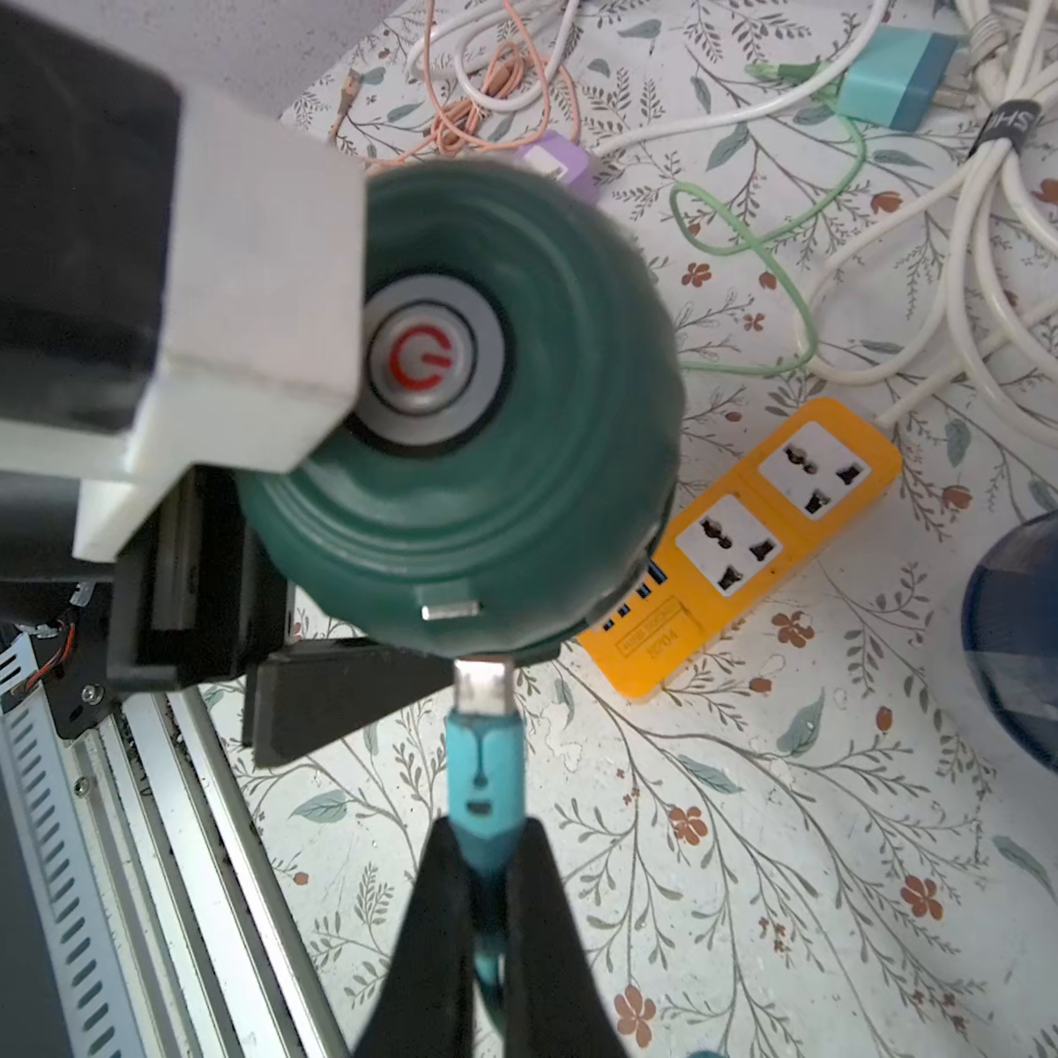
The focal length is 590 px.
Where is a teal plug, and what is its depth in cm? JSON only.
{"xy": [892, 82], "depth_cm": 32.4}
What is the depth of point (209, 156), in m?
0.06
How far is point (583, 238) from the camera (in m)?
0.09
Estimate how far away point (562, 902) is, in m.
0.07
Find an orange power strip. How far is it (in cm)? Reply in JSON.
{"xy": [827, 465], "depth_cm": 26.7}
